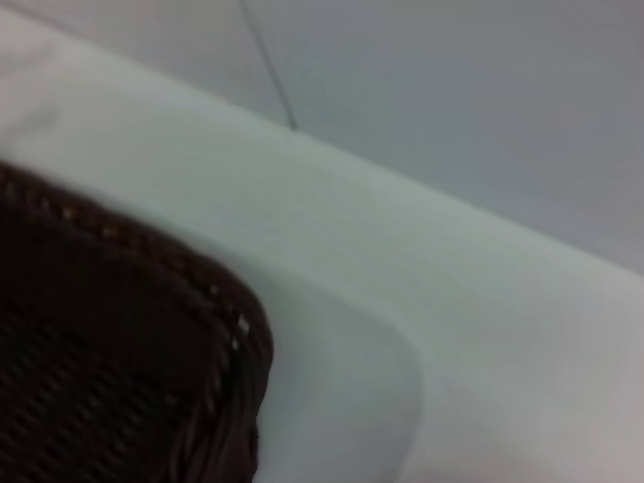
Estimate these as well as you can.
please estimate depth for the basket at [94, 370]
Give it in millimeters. 368
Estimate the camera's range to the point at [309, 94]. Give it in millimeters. 406
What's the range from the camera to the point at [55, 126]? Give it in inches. 19.5
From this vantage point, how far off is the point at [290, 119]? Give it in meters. 0.437
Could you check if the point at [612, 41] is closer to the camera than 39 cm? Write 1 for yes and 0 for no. 1
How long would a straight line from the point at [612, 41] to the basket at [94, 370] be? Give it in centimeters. 26.7
